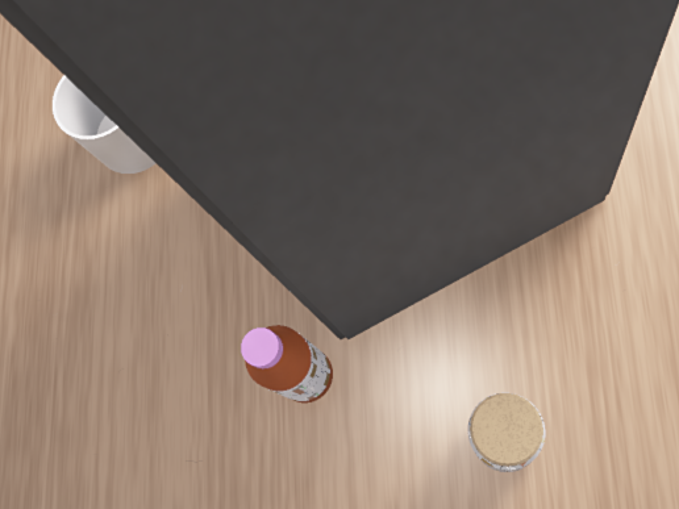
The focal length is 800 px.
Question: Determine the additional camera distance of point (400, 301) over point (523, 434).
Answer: 12.0 centimetres

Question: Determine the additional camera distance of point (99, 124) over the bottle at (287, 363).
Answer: 24.4 centimetres

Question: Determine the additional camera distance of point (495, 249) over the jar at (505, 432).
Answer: 11.1 centimetres

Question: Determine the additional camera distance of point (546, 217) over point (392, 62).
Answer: 34.6 centimetres

